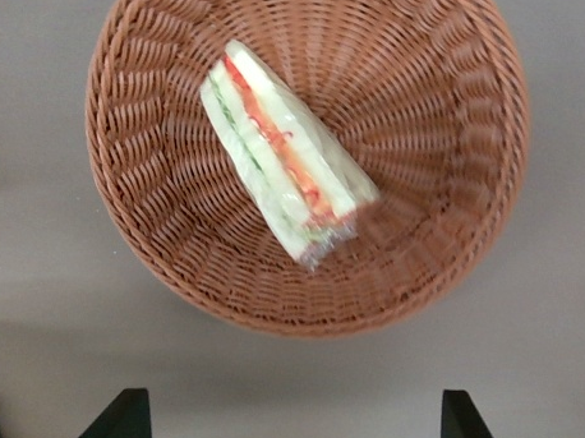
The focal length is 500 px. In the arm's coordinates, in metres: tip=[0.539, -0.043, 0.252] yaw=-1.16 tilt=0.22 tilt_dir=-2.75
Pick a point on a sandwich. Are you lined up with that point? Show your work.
Sandwich: at (288, 155)
Spot straight below the gripper: (314, 249)
Offset right in the picture: about -0.015 m
Offset up in the picture: about 0.047 m
Picture right, in the arm's axes = (cos(yaw), sin(yaw)) = (cos(-1.16), sin(-1.16)) = (0.399, -0.917)
Picture up, in the arm's axes = (-sin(yaw), cos(yaw)) = (0.917, 0.399)
Move = offset right * picture right + offset up * picture up = -0.015 * (0.399, -0.917) + 0.047 * (0.917, 0.399) = (0.037, 0.033) m
Goal = tip + move = (0.539, -0.043) + (0.037, 0.033) = (0.576, -0.010) m
Length of the move = sqrt(0.037^2 + 0.033^2) = 0.050 m
Lined up (within 0.02 m)? 0.050 >= 0.02, so no
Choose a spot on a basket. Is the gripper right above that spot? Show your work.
Basket: at (461, 65)
Spot straight below the gripper: (314, 249)
Offset right in the picture: about 0.098 m
Offset up in the picture: about 0.090 m
Picture right, in the arm's axes = (cos(yaw), sin(yaw)) = (cos(-1.16), sin(-1.16)) = (0.399, -0.917)
Picture up, in the arm's axes = (-sin(yaw), cos(yaw)) = (0.917, 0.399)
Move = offset right * picture right + offset up * picture up = 0.098 * (0.399, -0.917) + 0.090 * (0.917, 0.399) = (0.122, -0.054) m
Goal = tip + move = (0.539, -0.043) + (0.122, -0.054) = (0.661, -0.097) m
Length of the move = sqrt(0.122^2 + (-0.054)^2) = 0.133 m
Lined up (within 0.02 m)? 0.133 >= 0.02, so no
